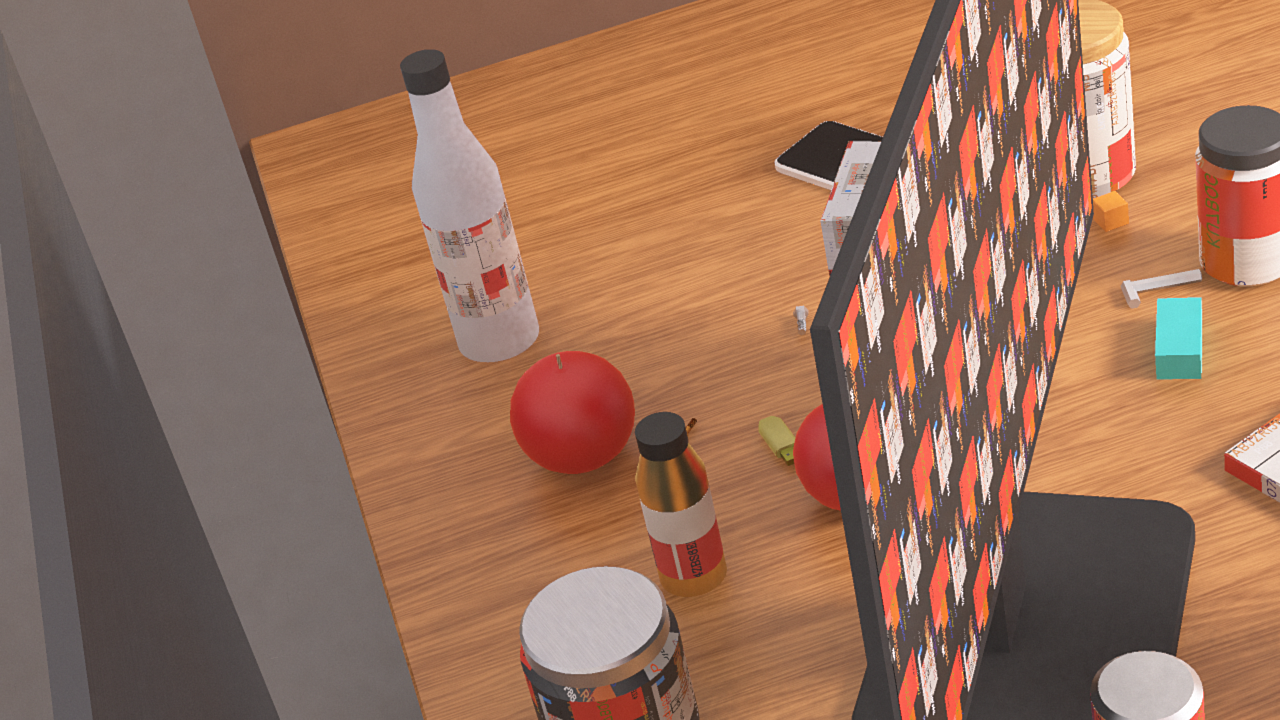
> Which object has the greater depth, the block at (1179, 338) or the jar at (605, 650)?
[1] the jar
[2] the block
2
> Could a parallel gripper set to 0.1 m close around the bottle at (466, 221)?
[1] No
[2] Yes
2
